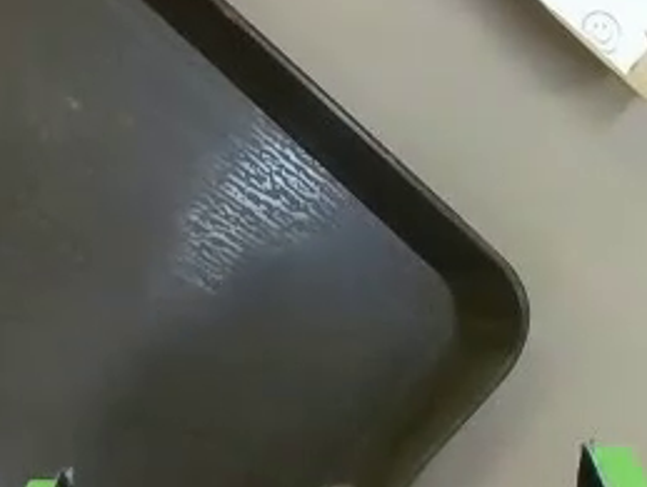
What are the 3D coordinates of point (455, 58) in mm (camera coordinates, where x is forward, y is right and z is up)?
(343, 51, 72)

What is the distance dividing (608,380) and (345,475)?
11.3 cm

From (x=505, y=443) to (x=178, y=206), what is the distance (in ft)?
0.523

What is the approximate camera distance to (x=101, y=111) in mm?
333

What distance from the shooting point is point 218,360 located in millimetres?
341

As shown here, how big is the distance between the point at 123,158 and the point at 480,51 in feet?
0.472

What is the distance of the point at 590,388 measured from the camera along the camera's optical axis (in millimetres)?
353

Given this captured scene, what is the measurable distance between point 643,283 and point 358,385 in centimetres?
12.3

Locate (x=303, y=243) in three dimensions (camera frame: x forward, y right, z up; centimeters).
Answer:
(34.1, -0.8, 0.0)

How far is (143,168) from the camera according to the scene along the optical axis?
33.5cm

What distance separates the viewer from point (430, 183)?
0.346 meters

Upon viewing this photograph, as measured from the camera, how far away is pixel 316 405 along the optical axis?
34.5 cm

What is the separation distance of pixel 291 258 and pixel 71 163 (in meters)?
0.091

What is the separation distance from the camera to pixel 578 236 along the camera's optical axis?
1.147ft

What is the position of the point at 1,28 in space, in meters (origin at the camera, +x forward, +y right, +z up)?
(0.329, -0.126, 0.082)

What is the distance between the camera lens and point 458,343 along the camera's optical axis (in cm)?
34.3

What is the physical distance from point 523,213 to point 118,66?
0.546 feet

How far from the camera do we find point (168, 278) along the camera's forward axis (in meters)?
0.338
